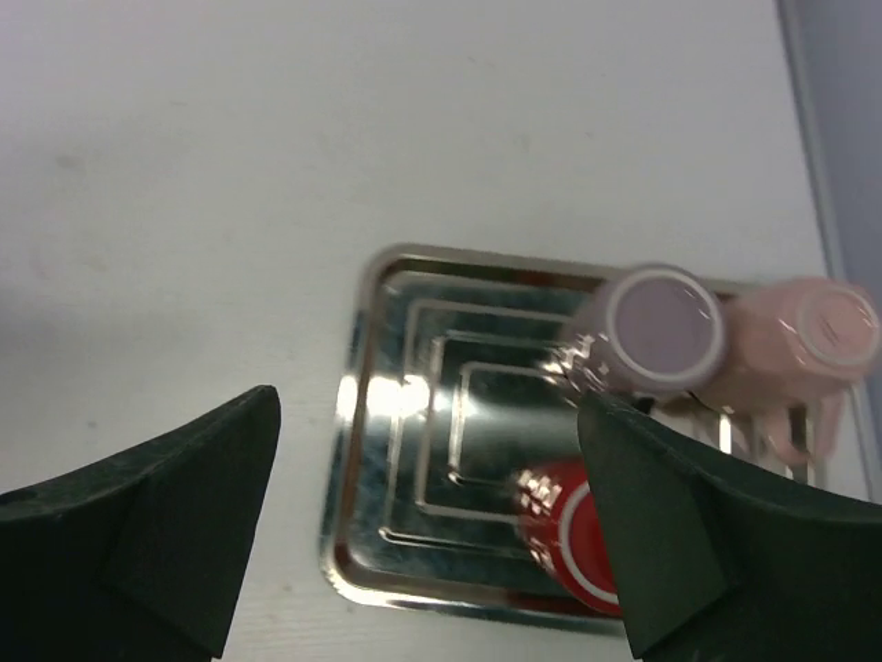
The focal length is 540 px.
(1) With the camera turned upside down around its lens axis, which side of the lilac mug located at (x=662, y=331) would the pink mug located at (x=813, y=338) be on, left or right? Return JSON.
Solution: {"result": "left"}
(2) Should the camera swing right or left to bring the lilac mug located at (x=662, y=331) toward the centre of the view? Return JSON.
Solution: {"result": "right"}
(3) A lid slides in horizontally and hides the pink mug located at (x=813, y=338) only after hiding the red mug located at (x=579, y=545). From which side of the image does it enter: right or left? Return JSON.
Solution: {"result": "left"}
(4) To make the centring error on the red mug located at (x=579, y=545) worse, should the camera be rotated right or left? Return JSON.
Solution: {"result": "left"}
